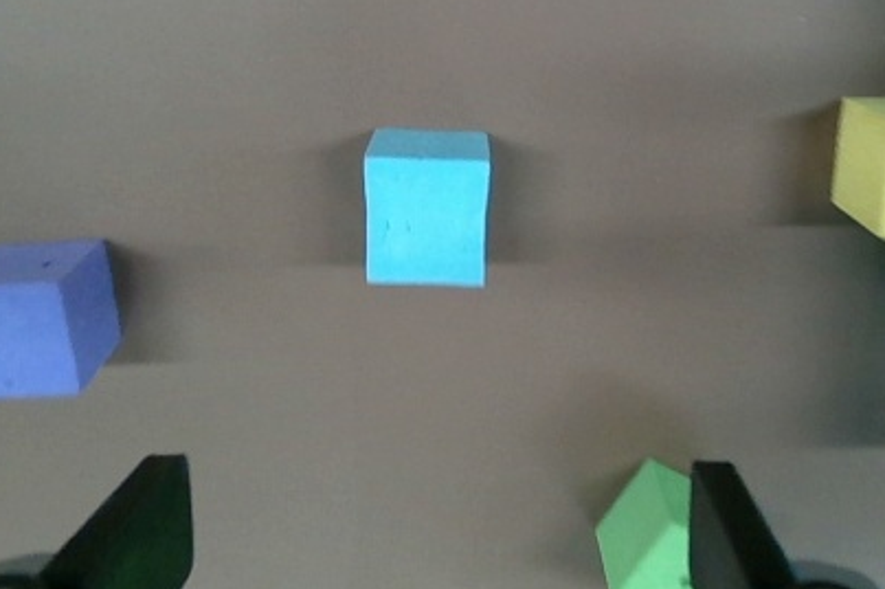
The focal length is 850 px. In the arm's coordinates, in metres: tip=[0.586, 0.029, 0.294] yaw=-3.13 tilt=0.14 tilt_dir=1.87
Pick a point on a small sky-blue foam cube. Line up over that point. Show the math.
Small sky-blue foam cube: at (427, 176)
Where the gripper would land: (454, 171)
Gap right in the picture ~ -0.012 m
Gap up in the picture ~ -0.002 m
Picture right, in the arm's axes = (cos(yaw), sin(yaw)) = (cos(-3.13), sin(-3.13)) = (-1.000, -0.012)
Picture up, in the arm's axes = (-sin(yaw), cos(yaw)) = (0.012, -1.000)
Move = gap right * picture right + gap up * picture up = -0.012 * (-1.000, -0.012) + (-0.002) * (0.012, -1.000) = (0.012, 0.002) m
New position = tip + move = (0.586, 0.029) + (0.012, 0.002) = (0.598, 0.031) m
Distance to move = sqrt(0.012**2 + 0.002**2) = 0.012 m
Lined up before moving (within 0.02 m)? 0.012 < 0.02, so yes
